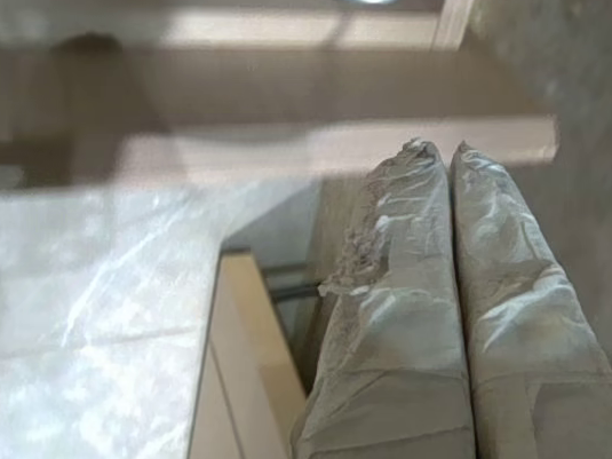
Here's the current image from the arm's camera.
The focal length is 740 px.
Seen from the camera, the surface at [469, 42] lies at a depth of 428 millimetres.
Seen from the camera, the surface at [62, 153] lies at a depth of 320 millimetres.
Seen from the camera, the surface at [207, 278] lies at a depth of 1041 millimetres.
